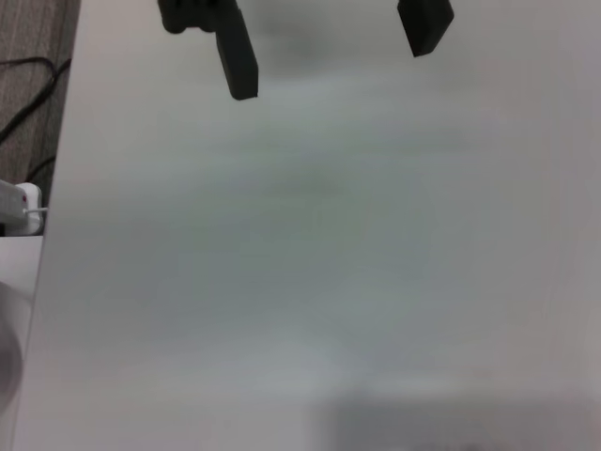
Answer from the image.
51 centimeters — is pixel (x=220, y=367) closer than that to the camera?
Yep
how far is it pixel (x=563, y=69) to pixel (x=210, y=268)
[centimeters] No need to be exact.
17 centimeters
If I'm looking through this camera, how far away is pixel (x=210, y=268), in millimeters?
231 millimeters
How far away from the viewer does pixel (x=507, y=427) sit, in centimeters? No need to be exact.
20 centimeters
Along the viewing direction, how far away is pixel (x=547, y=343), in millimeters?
212 millimeters
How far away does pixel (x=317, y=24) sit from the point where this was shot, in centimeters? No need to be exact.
27 centimeters
